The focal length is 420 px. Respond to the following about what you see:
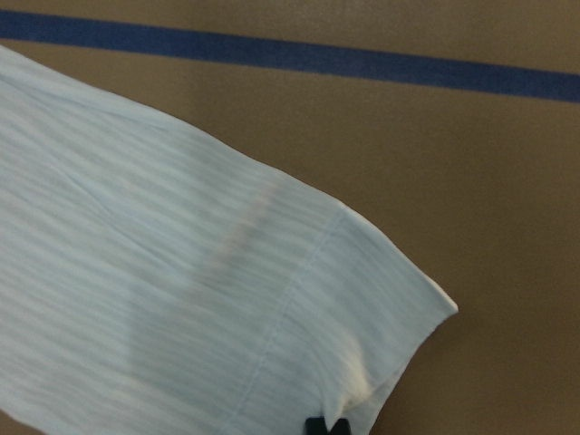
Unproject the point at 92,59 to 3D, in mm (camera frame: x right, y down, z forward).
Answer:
(-72, -57, 152)

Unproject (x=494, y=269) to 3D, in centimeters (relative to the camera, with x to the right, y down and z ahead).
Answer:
(7.5, 2.0, 15.6)

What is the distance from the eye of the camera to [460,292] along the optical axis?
0.511 feet

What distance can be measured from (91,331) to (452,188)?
0.143m

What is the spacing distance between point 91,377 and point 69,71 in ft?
0.368

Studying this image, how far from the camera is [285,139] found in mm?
153

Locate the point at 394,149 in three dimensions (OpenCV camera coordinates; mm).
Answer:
(38, -25, 154)

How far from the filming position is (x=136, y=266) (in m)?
0.153

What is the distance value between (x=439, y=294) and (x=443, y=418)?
4.8cm

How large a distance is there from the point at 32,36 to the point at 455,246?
0.172 meters

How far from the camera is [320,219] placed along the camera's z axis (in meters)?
0.153

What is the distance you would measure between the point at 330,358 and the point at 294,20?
0.404 ft

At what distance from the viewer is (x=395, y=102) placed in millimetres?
153

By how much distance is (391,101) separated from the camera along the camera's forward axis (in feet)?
0.502

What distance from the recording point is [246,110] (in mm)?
153

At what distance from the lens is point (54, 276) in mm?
153

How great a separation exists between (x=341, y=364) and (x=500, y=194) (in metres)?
0.086

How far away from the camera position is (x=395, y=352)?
15.3 cm
